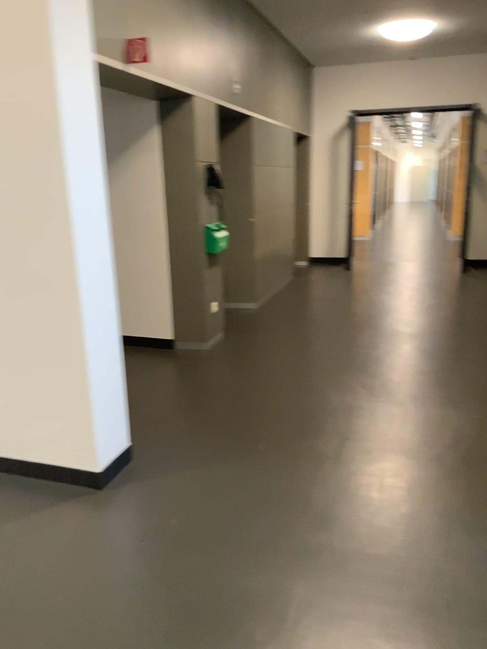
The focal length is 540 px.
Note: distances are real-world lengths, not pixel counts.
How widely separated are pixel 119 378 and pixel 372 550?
1487 millimetres

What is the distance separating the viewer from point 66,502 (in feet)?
8.30

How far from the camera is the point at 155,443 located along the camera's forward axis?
3.06 m

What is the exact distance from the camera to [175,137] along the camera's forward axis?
4.30 metres

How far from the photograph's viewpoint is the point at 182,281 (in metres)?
4.62

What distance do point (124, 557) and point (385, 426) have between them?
172 cm

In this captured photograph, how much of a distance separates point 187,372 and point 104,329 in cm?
163

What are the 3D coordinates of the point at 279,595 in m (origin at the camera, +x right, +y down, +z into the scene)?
(0.12, 0.98, 1.92)

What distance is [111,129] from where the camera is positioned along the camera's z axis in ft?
14.3

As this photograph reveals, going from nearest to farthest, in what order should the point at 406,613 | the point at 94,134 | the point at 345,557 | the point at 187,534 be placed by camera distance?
1. the point at 406,613
2. the point at 345,557
3. the point at 187,534
4. the point at 94,134

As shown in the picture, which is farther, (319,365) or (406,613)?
(319,365)

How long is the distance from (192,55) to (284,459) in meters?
3.13

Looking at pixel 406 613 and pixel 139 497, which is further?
pixel 139 497

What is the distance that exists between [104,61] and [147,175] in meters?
1.46

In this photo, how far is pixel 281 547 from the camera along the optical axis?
2168mm

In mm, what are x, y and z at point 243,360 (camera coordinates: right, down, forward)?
(-8, 309, 4441)

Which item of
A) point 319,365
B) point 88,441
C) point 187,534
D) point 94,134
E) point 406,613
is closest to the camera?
point 406,613

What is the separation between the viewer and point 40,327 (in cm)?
250

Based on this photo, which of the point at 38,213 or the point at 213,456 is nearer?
the point at 38,213

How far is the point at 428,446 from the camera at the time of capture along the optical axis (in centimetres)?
295

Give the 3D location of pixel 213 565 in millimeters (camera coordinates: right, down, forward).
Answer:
(-122, 939, 2082)

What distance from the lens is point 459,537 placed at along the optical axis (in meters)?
2.21

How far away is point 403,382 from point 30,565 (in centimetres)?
268
